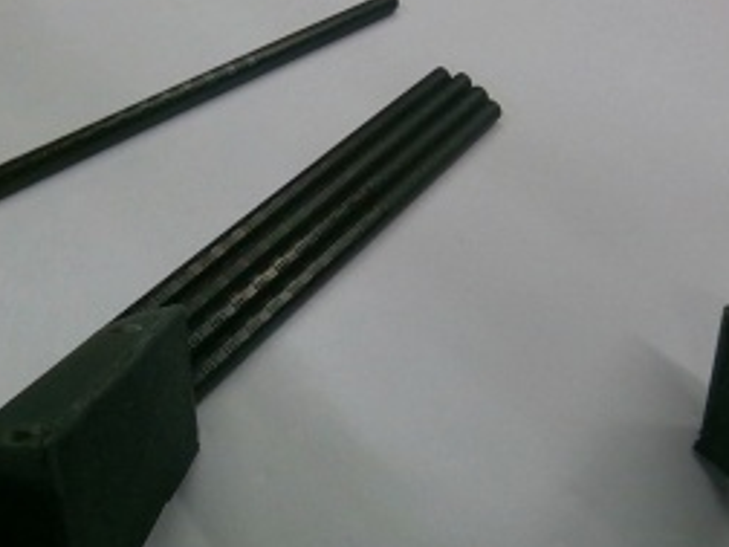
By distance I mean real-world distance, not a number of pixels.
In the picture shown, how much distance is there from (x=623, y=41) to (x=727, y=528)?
0.107 metres

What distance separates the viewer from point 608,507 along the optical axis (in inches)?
3.65

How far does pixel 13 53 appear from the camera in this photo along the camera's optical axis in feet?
0.495

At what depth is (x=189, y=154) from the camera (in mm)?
133

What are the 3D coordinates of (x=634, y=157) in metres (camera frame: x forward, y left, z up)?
(0.127, -0.055, 0.024)

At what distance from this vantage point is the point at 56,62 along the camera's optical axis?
0.149 meters

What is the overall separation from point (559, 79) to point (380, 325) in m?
0.072

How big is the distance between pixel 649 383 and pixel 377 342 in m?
0.046

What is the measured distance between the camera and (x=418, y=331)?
110 millimetres

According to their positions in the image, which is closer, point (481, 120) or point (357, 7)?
point (481, 120)

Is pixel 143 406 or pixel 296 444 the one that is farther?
pixel 296 444

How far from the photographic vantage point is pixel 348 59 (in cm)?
14.5

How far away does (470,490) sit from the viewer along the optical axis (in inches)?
3.76

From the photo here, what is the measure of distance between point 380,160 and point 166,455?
0.069 meters

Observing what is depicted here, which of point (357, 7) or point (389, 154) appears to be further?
point (357, 7)

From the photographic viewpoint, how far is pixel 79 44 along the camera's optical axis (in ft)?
0.497

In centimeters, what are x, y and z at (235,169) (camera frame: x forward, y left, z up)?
(13.0, 2.6, 2.1)
